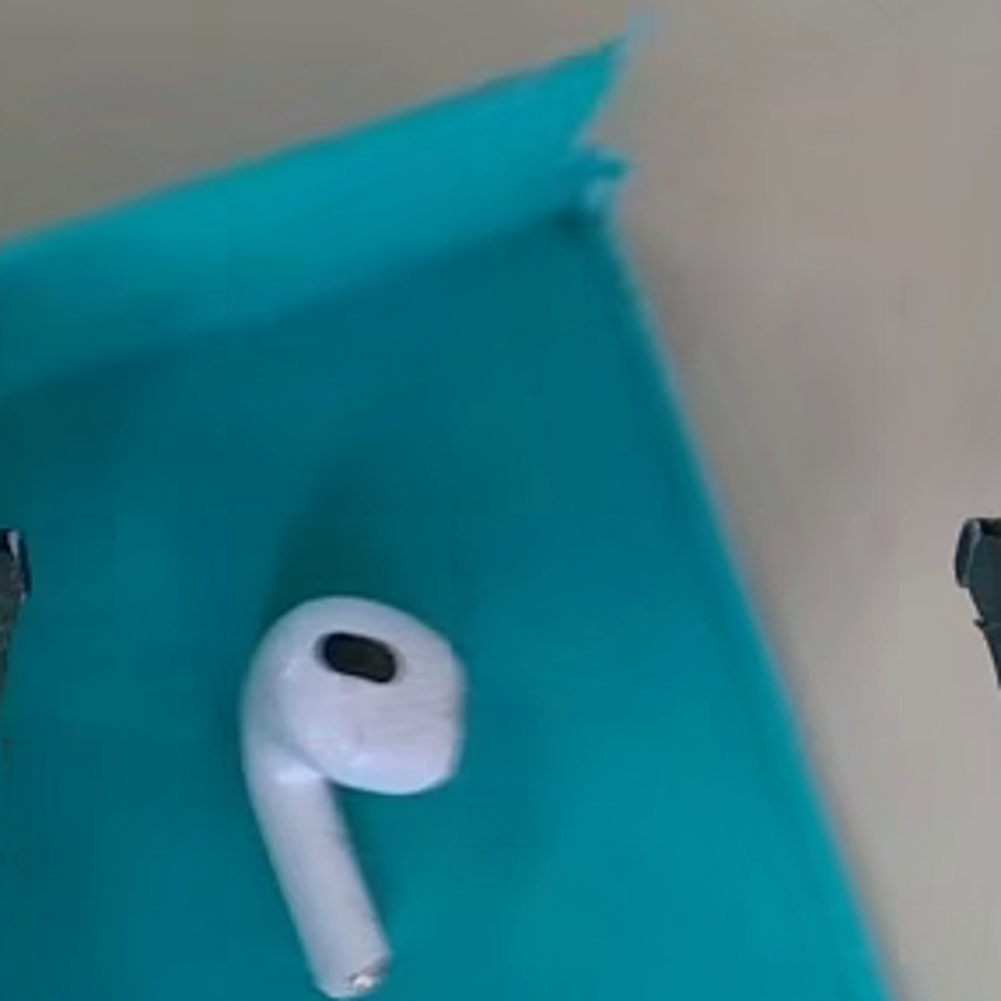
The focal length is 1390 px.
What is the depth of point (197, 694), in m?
0.163
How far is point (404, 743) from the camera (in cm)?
15.0
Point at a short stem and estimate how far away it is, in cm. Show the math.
Location: (316, 883)
Opposite edges: (277, 753), (360, 991)
Apparent span = √((360 - 277)² + (991 - 753)²) = 252 px
True span ≈ 2.9 cm
Depth = focal length × true span / apparent span = 1390 × 2.9 / 252 = 16.0 cm
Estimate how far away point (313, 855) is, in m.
0.154
